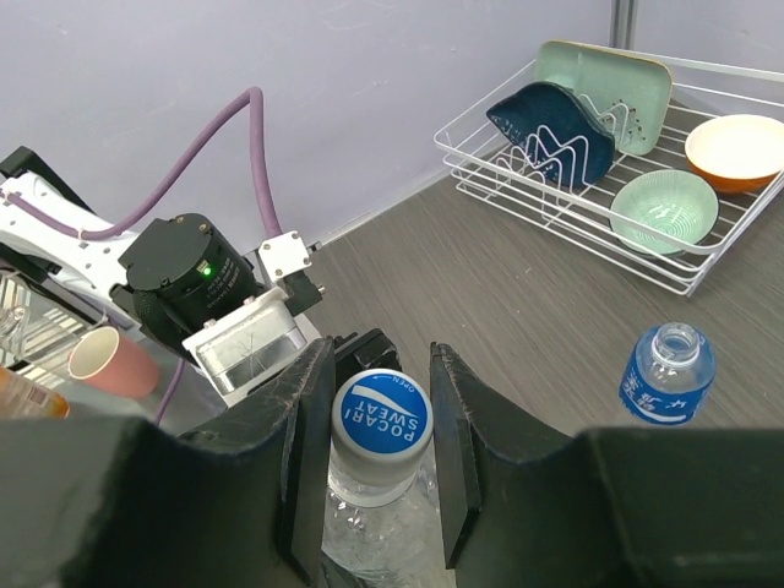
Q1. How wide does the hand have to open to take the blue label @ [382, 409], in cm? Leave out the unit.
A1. 2.2

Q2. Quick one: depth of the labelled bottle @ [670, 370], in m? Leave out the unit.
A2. 0.353

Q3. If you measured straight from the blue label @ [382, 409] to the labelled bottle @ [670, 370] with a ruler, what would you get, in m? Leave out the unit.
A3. 0.308

